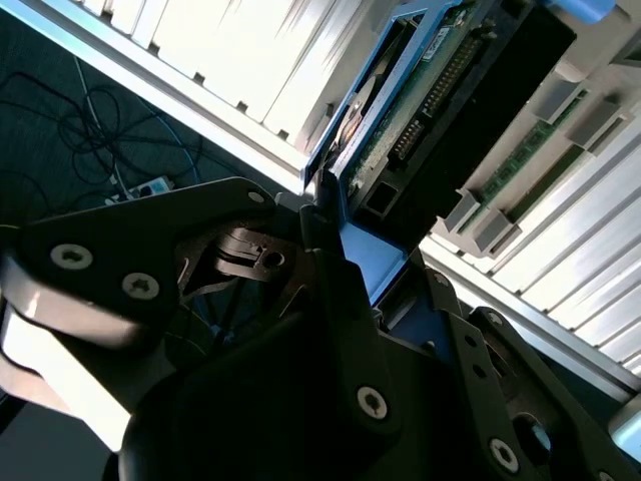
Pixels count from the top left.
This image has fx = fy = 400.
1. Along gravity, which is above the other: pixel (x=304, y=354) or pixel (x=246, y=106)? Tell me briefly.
It's pixel (x=304, y=354).
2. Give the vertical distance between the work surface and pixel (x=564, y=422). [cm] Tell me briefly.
It's 26.9 centimeters up.
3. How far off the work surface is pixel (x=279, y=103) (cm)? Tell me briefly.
It's 0.0 centimeters up.
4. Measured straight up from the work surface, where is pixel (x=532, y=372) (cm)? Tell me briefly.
Its height is 25.5 centimeters.
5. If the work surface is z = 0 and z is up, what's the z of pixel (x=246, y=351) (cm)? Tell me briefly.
Its height is 27.8 centimeters.
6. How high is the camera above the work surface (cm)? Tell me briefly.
It's 33.0 centimeters up.
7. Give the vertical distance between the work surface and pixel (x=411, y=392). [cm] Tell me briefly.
Its height is 27.4 centimeters.
